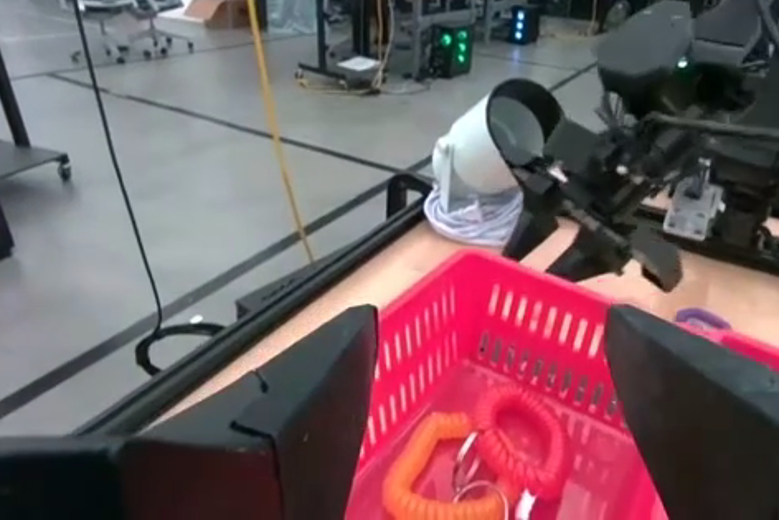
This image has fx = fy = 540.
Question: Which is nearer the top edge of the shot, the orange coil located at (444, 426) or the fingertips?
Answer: The fingertips

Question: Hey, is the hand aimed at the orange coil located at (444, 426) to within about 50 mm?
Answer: Nope

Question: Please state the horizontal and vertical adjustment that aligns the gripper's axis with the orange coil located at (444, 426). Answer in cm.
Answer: 1.0 to the left, then 9.3 down

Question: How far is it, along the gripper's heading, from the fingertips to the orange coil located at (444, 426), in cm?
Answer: 7.8

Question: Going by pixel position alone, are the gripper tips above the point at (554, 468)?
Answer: Yep

